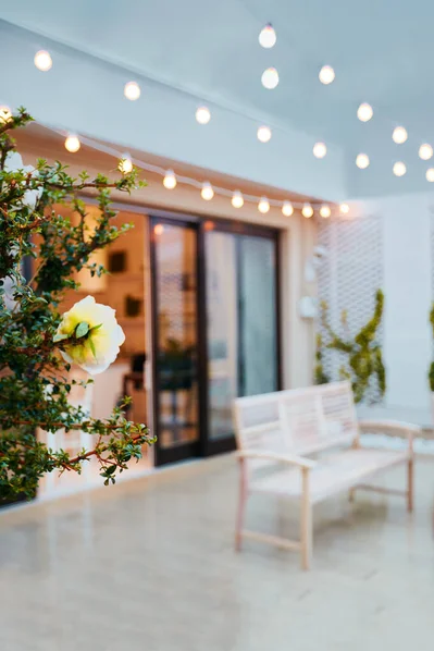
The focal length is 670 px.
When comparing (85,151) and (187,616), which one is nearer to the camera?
(187,616)

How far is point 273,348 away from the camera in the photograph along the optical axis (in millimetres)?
8078

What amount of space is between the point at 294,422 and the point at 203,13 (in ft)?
8.92

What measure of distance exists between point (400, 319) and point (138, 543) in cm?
465

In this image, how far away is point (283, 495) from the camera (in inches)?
155

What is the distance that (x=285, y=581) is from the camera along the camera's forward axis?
3629mm

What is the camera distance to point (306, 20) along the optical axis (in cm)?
371

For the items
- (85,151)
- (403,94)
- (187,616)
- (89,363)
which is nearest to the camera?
(89,363)

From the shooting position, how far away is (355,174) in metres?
7.95

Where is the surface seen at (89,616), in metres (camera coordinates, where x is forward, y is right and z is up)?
(3.23, -0.62, -1.41)

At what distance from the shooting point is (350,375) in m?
8.06

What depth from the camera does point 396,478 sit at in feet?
19.3

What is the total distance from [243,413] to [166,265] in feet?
8.95

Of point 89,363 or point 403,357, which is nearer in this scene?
point 89,363

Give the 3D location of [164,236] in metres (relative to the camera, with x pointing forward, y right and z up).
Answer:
(6.61, -0.52, 0.88)

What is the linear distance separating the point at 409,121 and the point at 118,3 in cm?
196

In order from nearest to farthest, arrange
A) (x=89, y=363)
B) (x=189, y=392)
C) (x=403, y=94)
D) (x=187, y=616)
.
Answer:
1. (x=89, y=363)
2. (x=187, y=616)
3. (x=403, y=94)
4. (x=189, y=392)

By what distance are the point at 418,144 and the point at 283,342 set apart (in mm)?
3821

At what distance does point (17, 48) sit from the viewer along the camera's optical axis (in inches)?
171

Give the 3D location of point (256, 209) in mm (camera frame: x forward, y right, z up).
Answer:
(7539, 443, 1311)

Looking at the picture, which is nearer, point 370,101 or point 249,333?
point 370,101

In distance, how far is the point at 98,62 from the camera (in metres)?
4.85

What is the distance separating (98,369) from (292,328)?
702 centimetres
